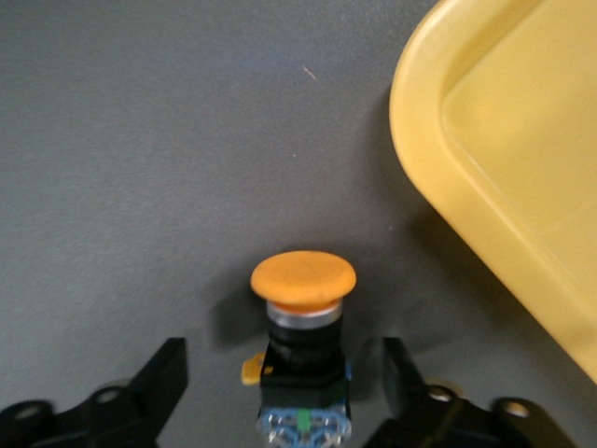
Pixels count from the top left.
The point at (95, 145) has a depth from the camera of 144 millimeters.
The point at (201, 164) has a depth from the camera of 145 millimeters.
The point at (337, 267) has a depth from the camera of 134 millimeters.
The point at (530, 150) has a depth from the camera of 137 millimeters.
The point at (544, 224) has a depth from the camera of 143 millimeters.
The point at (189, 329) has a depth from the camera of 160 millimeters.
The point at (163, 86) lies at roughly 138 millimeters from the camera.
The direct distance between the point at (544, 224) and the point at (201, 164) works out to 139 millimeters.
